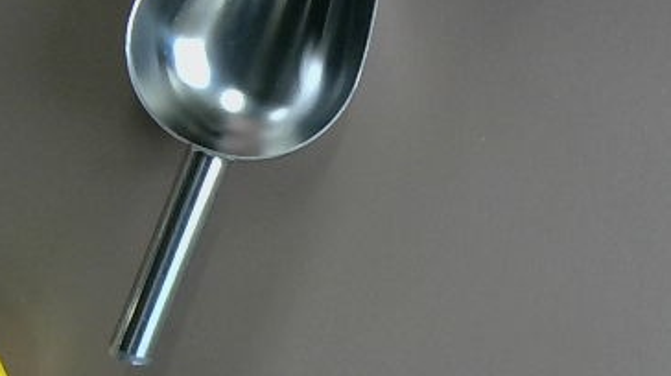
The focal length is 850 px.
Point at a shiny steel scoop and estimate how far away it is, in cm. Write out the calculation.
Position in the image: (253, 13)
Edge pixels: (127, 37), (301, 146)
Size in pixels = √((301 - 127)² + (146 - 37)²) = 205 px
Actual size ≈ 8.4 cm
Distance from the camera = focal length · actual size / size in pixels = 850 · 8.4 / 205 = 34.8 cm
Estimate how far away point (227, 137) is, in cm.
35.9
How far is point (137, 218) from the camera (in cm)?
40.7
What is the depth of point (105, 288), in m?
0.412
